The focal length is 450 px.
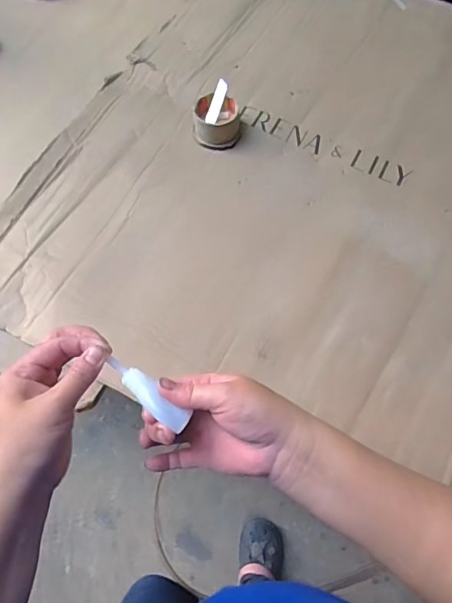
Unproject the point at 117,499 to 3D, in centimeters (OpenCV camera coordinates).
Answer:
(-31.9, 58.1, 131.5)

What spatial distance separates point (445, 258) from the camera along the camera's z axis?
2.468ft

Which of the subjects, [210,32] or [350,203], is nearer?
[350,203]

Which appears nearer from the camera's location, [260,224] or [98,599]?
[260,224]

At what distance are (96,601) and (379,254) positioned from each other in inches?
46.41

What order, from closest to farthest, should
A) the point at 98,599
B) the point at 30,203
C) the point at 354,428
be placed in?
the point at 354,428
the point at 30,203
the point at 98,599

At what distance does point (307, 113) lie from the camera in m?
0.878

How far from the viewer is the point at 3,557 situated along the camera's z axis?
0.291m

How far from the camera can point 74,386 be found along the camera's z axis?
32.1cm

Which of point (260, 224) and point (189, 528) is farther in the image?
point (189, 528)

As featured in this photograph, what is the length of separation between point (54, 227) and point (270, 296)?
392 millimetres

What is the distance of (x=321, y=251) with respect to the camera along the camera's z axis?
76.4 cm

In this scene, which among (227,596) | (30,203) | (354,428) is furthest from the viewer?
(30,203)

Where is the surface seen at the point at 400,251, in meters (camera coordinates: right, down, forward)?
(0.296, -0.084, 0.762)

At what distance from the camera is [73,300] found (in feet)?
2.352

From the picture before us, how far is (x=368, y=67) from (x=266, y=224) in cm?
44.9

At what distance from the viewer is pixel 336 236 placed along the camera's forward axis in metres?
0.775

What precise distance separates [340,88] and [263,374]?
621mm

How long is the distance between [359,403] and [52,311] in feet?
1.608

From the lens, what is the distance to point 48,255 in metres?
0.755

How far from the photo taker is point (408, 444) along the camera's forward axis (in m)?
0.614

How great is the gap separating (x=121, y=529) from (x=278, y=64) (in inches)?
49.90

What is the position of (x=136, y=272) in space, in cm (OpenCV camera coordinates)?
(-14.8, -4.8, 74.2)
